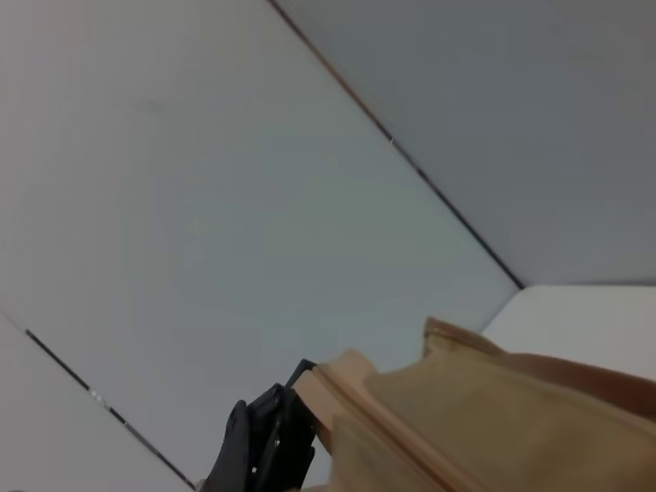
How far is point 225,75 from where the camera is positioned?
758mm

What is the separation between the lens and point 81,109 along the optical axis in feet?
2.354

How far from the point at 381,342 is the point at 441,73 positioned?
325 mm

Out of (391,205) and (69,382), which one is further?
(391,205)

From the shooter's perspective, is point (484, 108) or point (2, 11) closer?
point (484, 108)

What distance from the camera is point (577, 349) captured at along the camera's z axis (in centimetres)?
64.2

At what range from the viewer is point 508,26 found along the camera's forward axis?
50.5 centimetres

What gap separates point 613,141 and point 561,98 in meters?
0.048

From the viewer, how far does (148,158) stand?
2.421ft

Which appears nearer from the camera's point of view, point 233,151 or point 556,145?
point 556,145

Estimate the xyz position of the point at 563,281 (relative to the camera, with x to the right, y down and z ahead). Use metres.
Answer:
(0.247, 0.037, 0.756)

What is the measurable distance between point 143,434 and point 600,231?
1.583 feet

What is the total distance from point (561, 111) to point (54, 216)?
1.569 feet

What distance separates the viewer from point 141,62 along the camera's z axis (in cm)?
73.3

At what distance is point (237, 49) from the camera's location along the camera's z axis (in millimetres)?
760

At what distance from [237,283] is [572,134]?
378 millimetres

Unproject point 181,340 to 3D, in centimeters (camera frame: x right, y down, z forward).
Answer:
(-15.1, 9.8, 75.2)

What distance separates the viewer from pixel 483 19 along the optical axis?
52.0 centimetres

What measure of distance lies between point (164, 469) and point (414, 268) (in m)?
0.341

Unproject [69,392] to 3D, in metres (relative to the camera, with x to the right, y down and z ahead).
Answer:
(-0.252, 0.143, 0.721)

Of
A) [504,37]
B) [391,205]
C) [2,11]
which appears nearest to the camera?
[504,37]

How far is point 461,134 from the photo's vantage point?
68.0 cm

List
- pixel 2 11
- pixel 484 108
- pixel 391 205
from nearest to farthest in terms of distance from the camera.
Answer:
1. pixel 484 108
2. pixel 2 11
3. pixel 391 205
